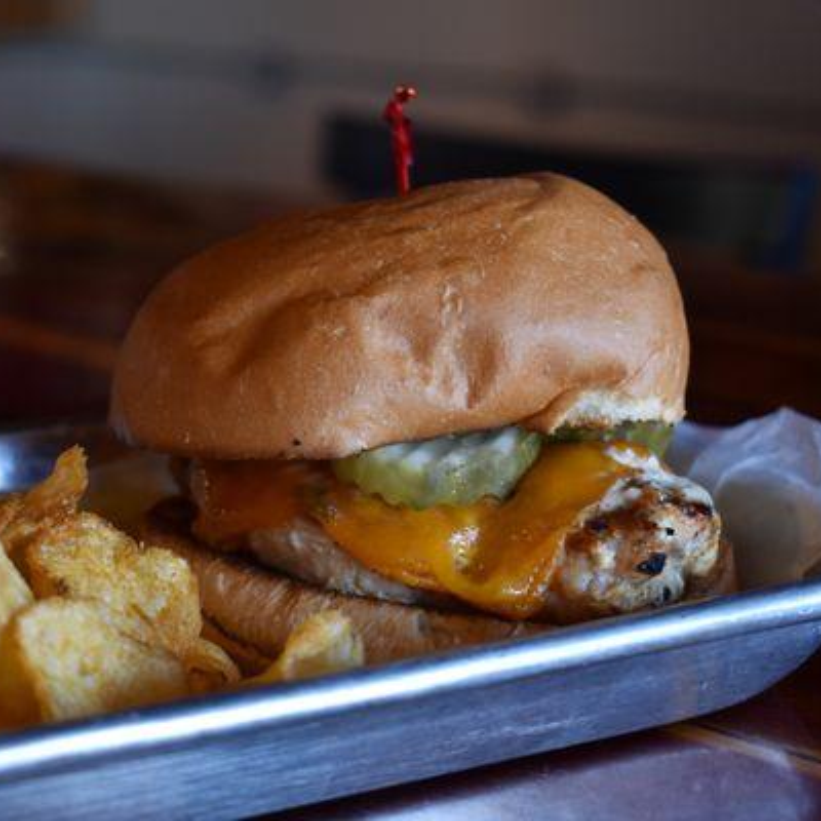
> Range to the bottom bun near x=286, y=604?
21.4 in
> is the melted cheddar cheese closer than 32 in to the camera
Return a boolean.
True
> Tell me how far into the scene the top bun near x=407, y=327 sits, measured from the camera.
21.1 in
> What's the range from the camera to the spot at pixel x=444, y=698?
18.6 in
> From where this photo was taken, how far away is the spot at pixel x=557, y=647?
18.8 in
